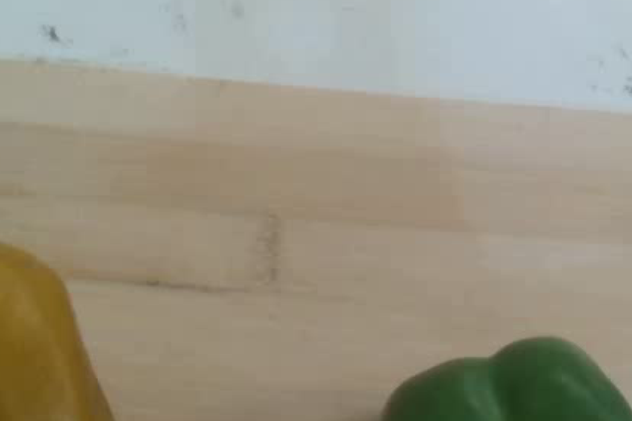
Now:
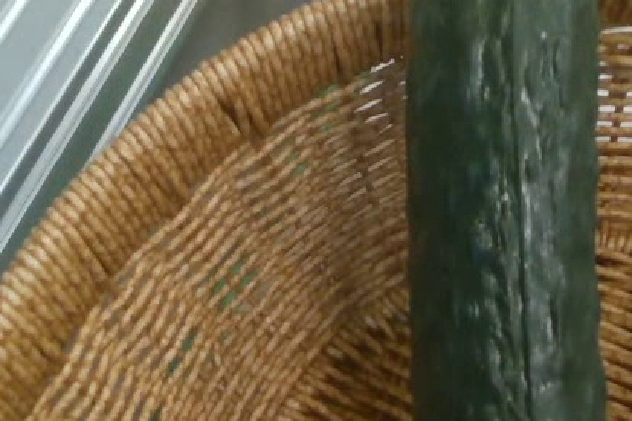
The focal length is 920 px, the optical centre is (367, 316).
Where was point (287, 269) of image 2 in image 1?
out of view
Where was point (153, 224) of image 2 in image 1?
out of view
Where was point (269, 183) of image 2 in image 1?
out of view
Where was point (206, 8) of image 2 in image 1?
out of view
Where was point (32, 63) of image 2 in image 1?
out of view
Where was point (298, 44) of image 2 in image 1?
out of view
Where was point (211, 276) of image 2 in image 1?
out of view
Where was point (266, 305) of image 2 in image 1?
out of view
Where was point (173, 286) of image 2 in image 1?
out of view
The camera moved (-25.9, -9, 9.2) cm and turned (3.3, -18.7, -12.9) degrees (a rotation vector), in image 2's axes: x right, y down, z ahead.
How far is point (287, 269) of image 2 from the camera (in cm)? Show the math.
Match in image 1: out of view, so can't triangulate
Depth ≈ 24.6 cm
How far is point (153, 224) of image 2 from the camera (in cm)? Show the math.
Match in image 1: out of view, so can't triangulate
Depth ≈ 22.6 cm
